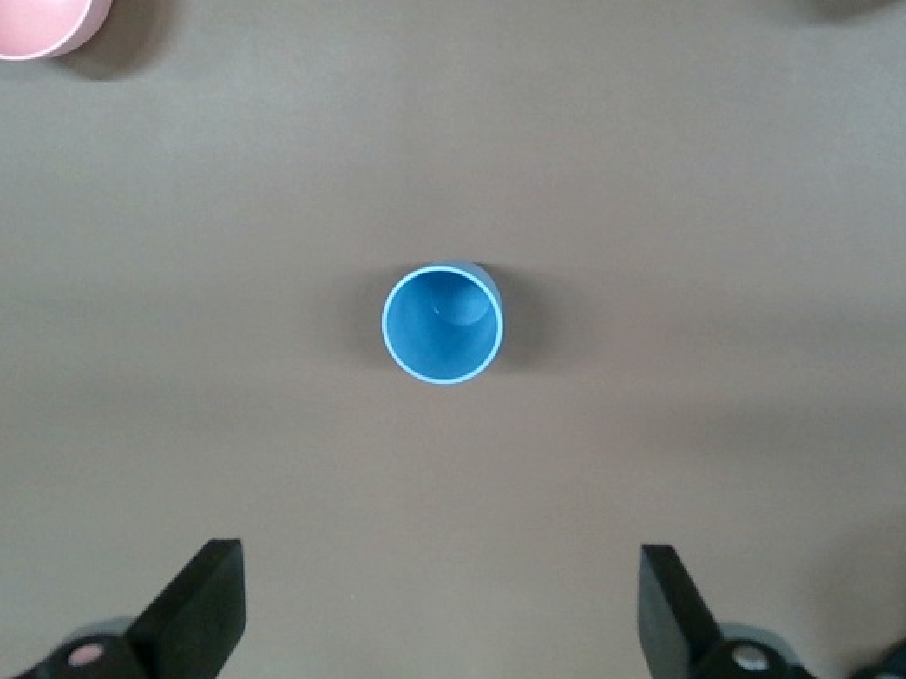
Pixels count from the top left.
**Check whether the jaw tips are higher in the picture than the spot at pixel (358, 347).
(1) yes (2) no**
2

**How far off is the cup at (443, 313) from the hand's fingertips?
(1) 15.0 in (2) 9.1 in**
1

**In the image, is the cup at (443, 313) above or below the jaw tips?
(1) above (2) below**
1

